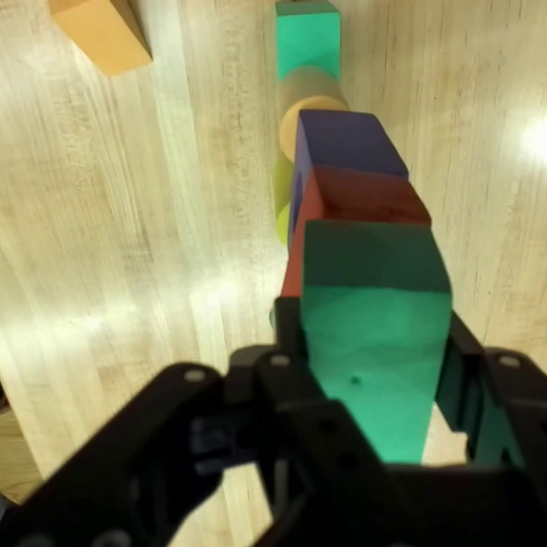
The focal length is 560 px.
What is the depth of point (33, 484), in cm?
112.6
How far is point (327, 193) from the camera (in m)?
0.184
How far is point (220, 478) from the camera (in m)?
0.120
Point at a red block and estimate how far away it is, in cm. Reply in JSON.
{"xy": [349, 194], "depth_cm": 18.5}
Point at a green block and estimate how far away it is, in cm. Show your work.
Location: (311, 52)
Edge pixels: (276, 39), (339, 39)
Size in the image = 339 - 276 = 63 px
True size ~ 3.7 cm
Depth = focal length * true size / size in the image = 560 * 3.7 / 63 = 32.9 cm
